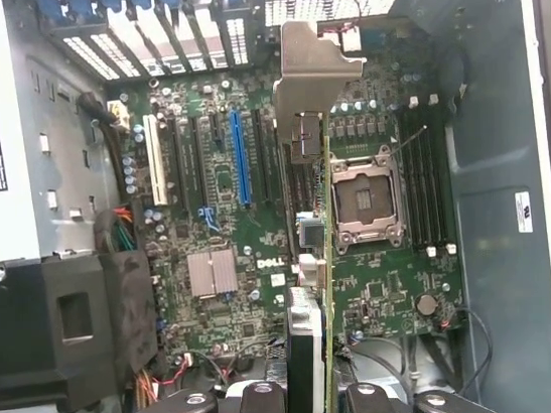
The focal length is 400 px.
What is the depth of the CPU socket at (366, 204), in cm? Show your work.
True size ~ 8.3 cm
Edges: (360, 158), (371, 241)
Size in the image = sqrt((371 - 360)**2 + (241 - 158)**2) = 84 px
Distance = focal length * true size / size in the image = 400 * 8.3 / 84 = 39.5 cm
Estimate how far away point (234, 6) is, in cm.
28.2
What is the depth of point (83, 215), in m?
0.311
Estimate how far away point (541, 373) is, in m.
0.294
